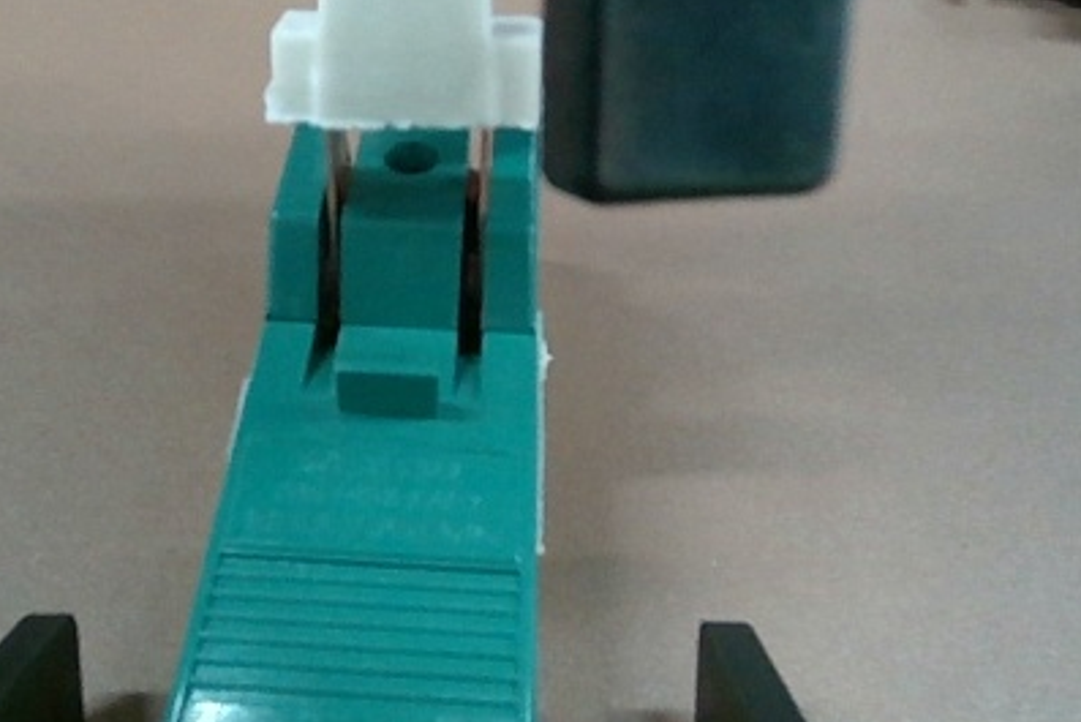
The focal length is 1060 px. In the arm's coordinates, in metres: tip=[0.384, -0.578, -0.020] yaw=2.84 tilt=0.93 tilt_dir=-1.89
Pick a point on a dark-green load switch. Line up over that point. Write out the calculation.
Dark-green load switch: at (374, 559)
Spot straight below the gripper: (391, 683)
Error right in the picture ≈ -0.001 m
Error up in the picture ≈ -0.003 m
Picture right, in the arm's axes = (cos(yaw), sin(yaw)) = (cos(2.84), sin(2.84)) = (-0.955, 0.297)
Picture up, in the arm's axes = (-sin(yaw), cos(yaw)) = (-0.297, -0.955)
Move = error right * picture right + error up * picture up = -0.001 * (-0.955, 0.297) + (-0.003) * (-0.297, -0.955) = (0.002, 0.003) m
New position = tip + move = (0.384, -0.578) + (0.002, 0.003) = (0.386, -0.575) m
Distance to move = sqrt(0.002^2 + 0.003^2) = 0.004 m
Lined up to begin with (within 0.02 m)? 0.004 < 0.02, so yes
